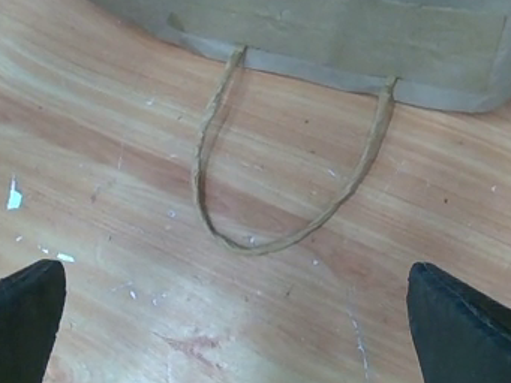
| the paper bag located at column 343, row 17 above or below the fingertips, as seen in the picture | above |
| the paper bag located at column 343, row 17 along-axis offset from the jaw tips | 0.160 meters |
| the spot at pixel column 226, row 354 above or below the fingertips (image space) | below |
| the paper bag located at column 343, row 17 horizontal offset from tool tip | 0.046 meters right |
